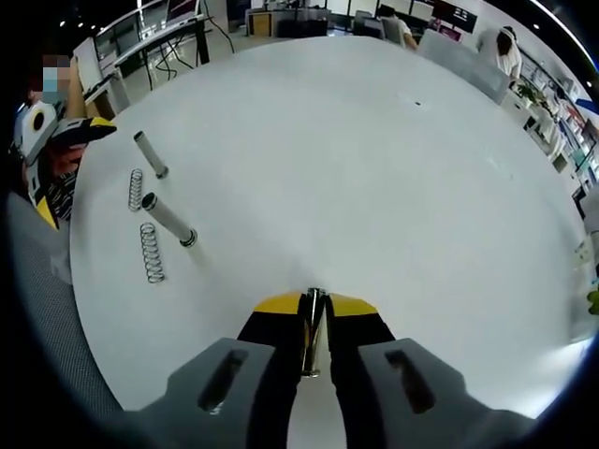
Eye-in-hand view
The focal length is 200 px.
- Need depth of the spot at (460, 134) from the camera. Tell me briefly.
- 28.1 centimetres from the camera.
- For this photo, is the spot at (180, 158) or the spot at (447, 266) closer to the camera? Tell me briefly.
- The nearer one is the spot at (447, 266).
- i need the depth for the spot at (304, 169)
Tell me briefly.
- Looks like 19.0 centimetres.
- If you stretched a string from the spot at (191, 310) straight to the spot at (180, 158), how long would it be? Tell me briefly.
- 17.3 centimetres or so.
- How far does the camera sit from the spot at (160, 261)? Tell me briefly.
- Maybe 13.0 centimetres.
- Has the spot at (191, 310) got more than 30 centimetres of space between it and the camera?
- no
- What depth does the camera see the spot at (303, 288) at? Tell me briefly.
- Somewhere near 13.0 centimetres.
